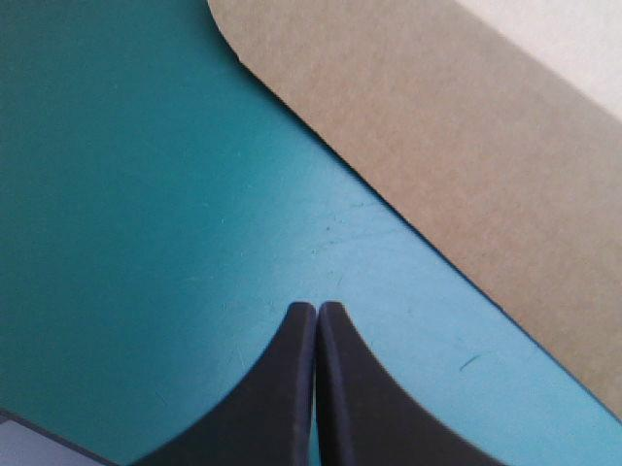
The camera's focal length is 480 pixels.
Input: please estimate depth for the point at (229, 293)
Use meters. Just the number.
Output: 0.249
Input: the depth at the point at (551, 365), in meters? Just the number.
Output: 0.225
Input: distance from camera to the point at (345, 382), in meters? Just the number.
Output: 0.083
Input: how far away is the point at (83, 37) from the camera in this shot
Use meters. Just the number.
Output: 0.321
